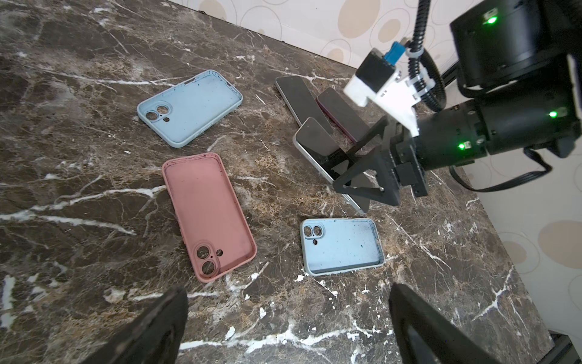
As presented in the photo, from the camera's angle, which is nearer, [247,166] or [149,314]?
[149,314]

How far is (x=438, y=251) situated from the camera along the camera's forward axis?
0.414 meters

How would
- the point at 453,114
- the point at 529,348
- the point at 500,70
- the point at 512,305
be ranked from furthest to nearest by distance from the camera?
1. the point at 512,305
2. the point at 529,348
3. the point at 453,114
4. the point at 500,70

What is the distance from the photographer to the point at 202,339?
0.689 ft

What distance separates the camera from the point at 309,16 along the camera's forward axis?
0.492 metres

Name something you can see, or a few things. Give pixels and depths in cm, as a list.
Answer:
- grey phone (299,95): 42.2 cm
- pink case (208,214): 26.0 cm
- red-edged phone (340,110): 46.1 cm

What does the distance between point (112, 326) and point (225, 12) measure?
546 millimetres

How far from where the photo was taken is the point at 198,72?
1.144 feet

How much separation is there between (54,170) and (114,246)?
0.101m

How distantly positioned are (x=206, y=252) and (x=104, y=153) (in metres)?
0.164

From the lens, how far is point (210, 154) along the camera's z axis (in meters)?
0.291

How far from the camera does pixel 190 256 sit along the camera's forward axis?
0.228 m

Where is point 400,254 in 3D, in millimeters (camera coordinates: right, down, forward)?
(204, 122, 370)

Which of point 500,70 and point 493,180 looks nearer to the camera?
point 500,70

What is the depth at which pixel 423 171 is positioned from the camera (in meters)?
0.224

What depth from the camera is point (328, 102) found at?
0.453 meters

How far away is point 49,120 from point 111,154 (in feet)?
0.231

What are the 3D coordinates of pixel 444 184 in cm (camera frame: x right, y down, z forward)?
(40.6, 0.7, 53.1)
